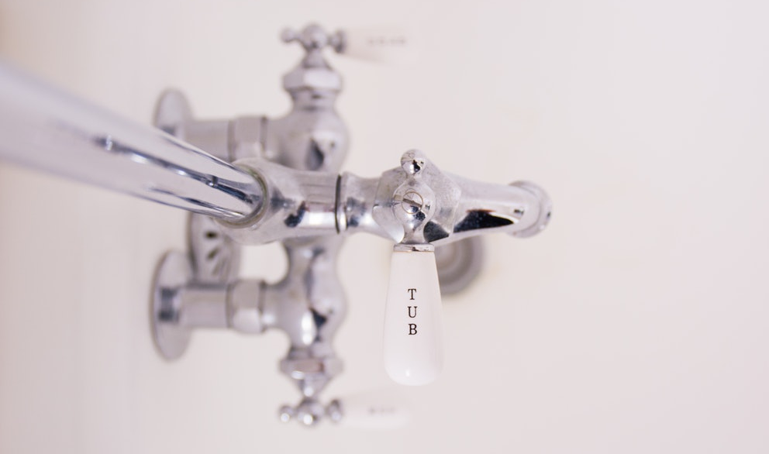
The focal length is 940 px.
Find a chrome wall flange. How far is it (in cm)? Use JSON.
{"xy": [170, 305], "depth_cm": 45.7}
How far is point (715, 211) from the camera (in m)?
0.475
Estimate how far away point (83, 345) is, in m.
0.396
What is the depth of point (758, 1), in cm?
46.7
